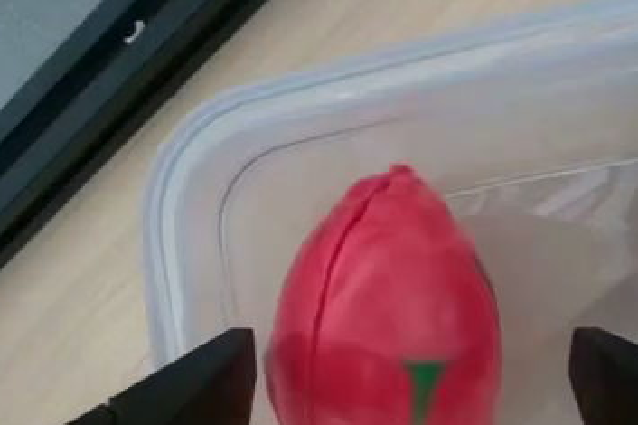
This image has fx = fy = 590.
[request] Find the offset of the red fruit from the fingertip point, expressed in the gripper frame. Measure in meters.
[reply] Left 0.006 m, then up 0.007 m, then back 0.010 m.
